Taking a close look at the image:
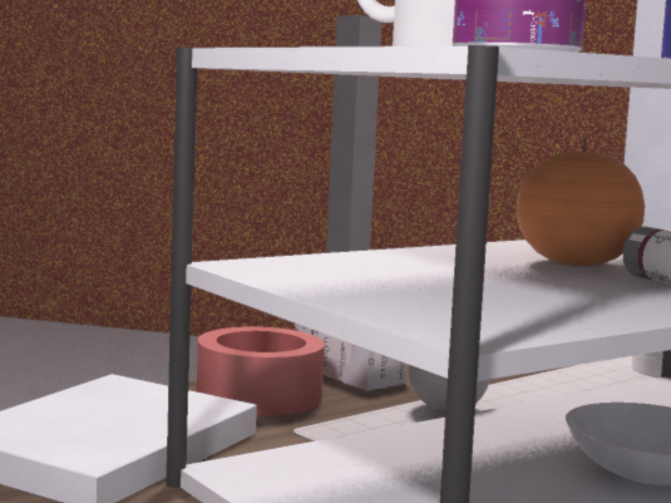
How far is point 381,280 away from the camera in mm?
662

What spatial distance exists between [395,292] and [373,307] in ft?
0.16

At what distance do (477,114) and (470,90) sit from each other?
1.0cm

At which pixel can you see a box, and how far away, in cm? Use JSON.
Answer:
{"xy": [90, 440], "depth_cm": 71.8}

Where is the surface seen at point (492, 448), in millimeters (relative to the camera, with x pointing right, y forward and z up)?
(111, 781, -140)

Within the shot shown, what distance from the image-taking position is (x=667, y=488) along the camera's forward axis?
0.72 m

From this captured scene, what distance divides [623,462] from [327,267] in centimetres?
22.6

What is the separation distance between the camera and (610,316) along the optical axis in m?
0.59

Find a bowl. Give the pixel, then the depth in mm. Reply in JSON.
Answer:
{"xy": [659, 438], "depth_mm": 789}

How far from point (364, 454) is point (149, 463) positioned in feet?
0.49

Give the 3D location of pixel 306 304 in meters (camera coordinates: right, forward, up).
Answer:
(-0.015, 0.580, -0.028)

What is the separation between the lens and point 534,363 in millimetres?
511

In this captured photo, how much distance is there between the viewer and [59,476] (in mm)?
669

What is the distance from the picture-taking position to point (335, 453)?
29.61 inches

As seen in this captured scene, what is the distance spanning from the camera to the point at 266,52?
59.7cm

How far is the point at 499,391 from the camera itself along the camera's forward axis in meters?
0.97
